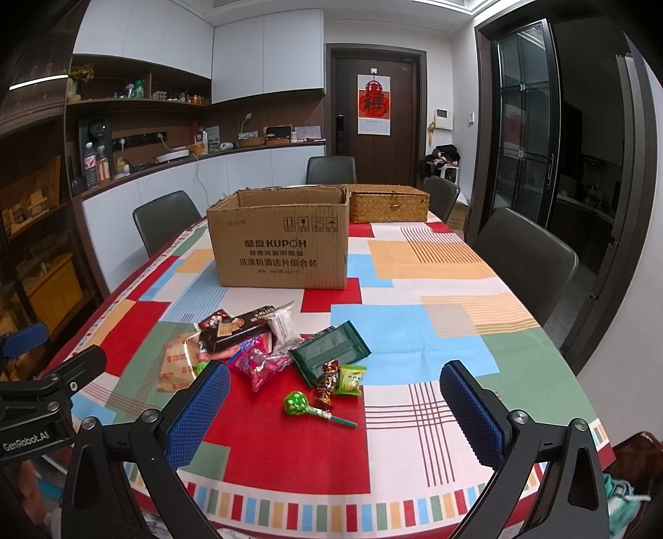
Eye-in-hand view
**Question:** please estimate depth for pixel (197, 254)
Answer in mm. Use a full sentence.
**Answer:** The distance between the lens and pixel (197, 254) is 578 mm.

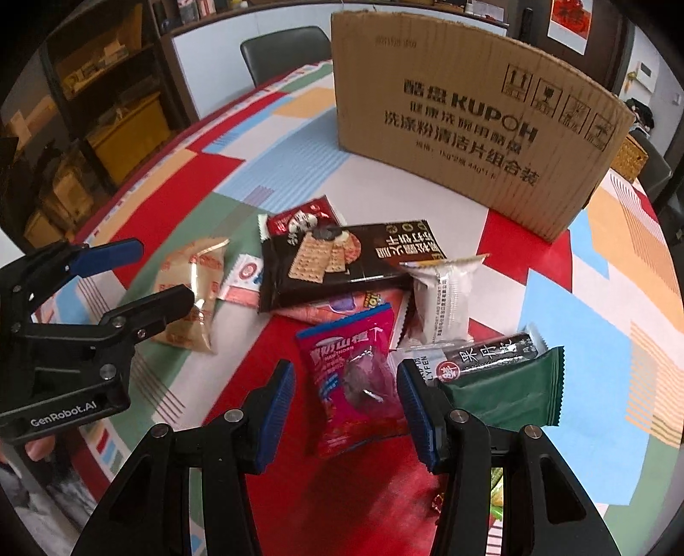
**Question:** please estimate depth for pixel (474, 393)
Answer in mm. Use a full sentence.
**Answer:** The distance between the lens and pixel (474, 393) is 117 mm.

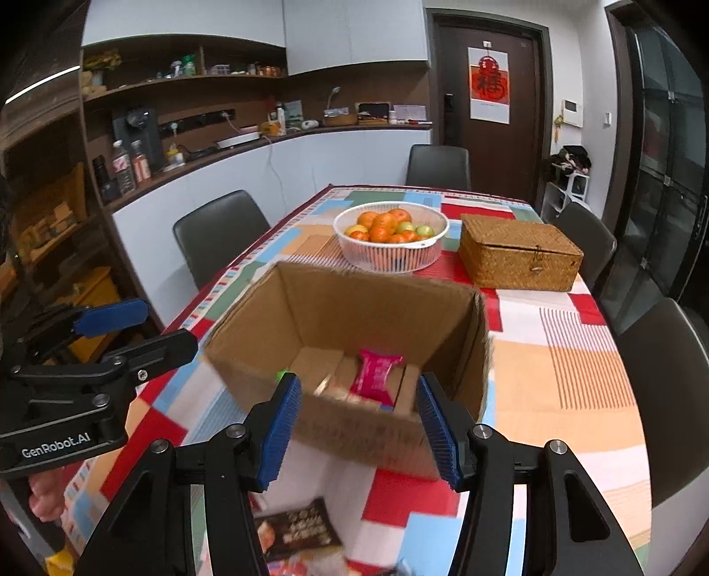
**Question:** please estimate depth for pixel (415, 249)
Answer in mm. Use a full sentence.
**Answer:** The distance between the lens and pixel (415, 249) is 504 mm.

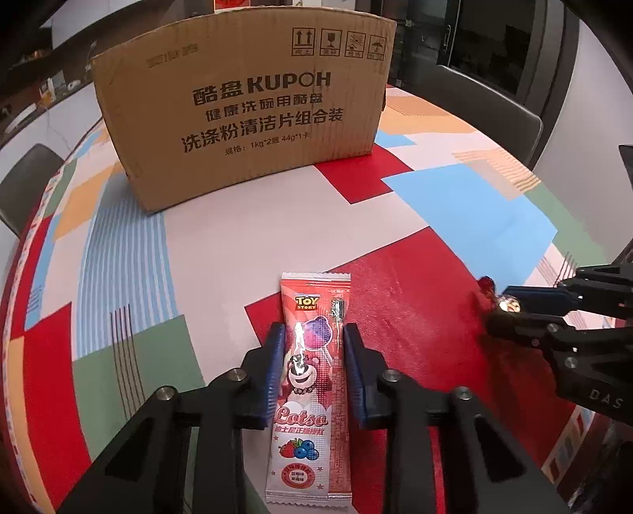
**Question:** please estimate depth for pixel (489, 156)
Answer in mm. Use a full sentence.
**Answer:** The distance between the lens and pixel (489, 156) is 288 mm.

